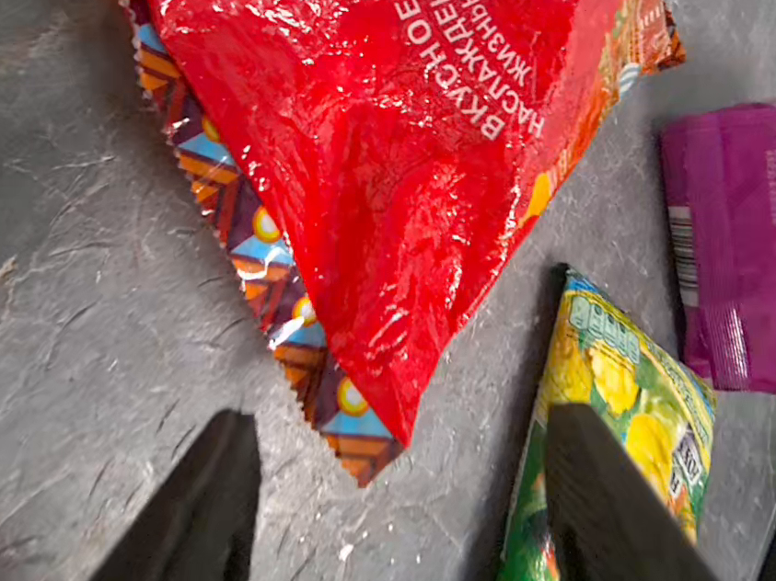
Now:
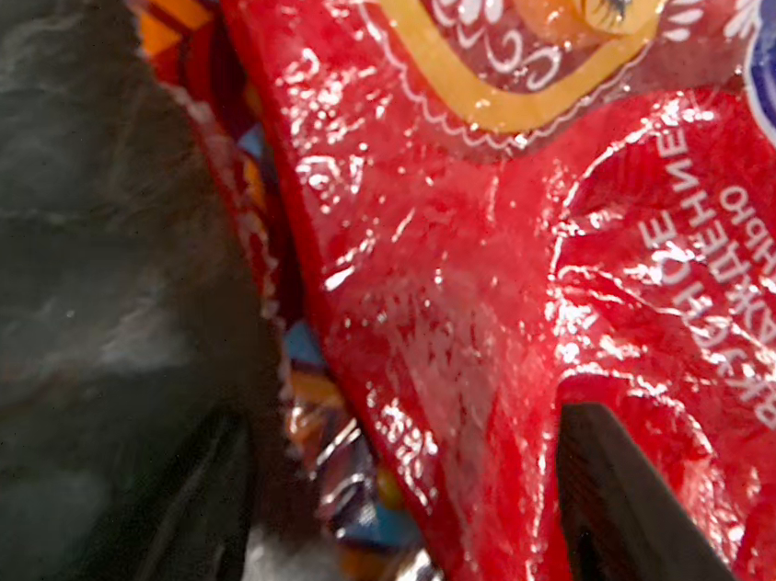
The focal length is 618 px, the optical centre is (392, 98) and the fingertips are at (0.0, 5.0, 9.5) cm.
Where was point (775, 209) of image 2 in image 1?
[495, 0]
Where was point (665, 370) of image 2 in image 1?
[415, 98]
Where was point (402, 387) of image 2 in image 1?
[220, 76]
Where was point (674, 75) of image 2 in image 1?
out of view
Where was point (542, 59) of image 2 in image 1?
out of view
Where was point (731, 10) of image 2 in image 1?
out of view
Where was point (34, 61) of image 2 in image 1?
out of view
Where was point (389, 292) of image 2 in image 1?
[207, 13]
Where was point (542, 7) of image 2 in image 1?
out of view
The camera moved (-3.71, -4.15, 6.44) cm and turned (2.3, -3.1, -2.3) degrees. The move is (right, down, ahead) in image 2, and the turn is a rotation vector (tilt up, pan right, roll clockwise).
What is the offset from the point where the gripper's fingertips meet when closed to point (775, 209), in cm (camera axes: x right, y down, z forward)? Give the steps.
Match in image 1: (495, 0)
Lens distortion: small
Without the rotation = (495, 0) rotated by (-2.3, 3.1, 2.3) degrees = (532, 29)
Disparity in x = 532 - 775 = -243 px
Pixels from centre = 532 - 392 = 140 px
Depth = (focal length * move right - pixels from centre * move ahead) / disparity = (618 * (-3.71) - 140 * 6.44) / (-243) = (-2292.78 - 901.6) / (-243) = -3194.38 / (-243) = 13.1 cm
Right of the camera: about 8.1 cm
Down from the camera: about 2.2 cm
From the fingertips = (right, down, depth) - fingertips = (8.1, 2.2, 13.1) - (0.0, 5.0, 9.5) = (8.1, -2.8, 3.6) cm
Would the fingertips close on that exact spot? no
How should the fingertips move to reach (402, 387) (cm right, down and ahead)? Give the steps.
Match in image 1: (220, 76)
Lens distortion: small
Without the rotation = (220, 76) rotated by (-2.3, 3.1, 2.3) degrees = (256, 95)
Disparity in y = 95 - 387 = -292 px
Pixels from centre = 95 - 98 = -3 px
Depth = (focal length * move down - pixels from centre * move ahead) / disparity = (618 * (-4.15) - (-3) * 6.44) / (-292) = (-2564.7 - (-19.32)) / (-292) = -2545.38 / (-292) = 8.7 cm
Right of the camera: about 0.1 cm
Down from the camera: about 3.8 cm
From the fingertips = (right, down, depth) - fingertips = (0.1, 3.8, 8.7) - (0.0, 5.0, 9.5) = (0.1, -1.2, -0.8) cm
Would the fingertips close on that exact spot? maybe
